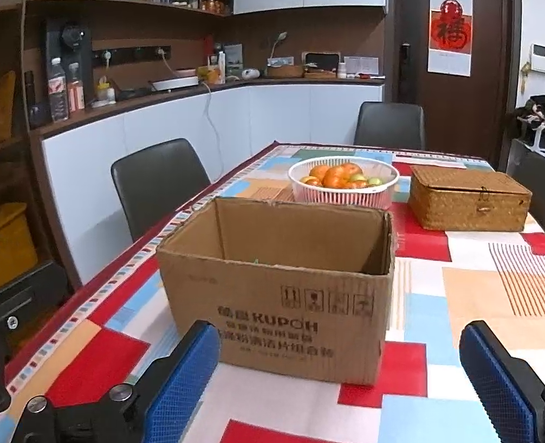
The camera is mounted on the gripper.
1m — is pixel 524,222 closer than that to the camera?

yes

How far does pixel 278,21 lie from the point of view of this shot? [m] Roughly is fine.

2.1m, roughly.

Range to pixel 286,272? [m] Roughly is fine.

It's roughly 0.3m from the lens.

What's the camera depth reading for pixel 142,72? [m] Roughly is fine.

Roughly 1.7m from the viewpoint.

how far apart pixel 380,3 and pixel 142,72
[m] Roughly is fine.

It's about 1.5m.

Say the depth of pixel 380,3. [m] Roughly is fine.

Somewhere near 1.6m.

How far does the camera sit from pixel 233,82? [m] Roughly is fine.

I'd say 2.0m.

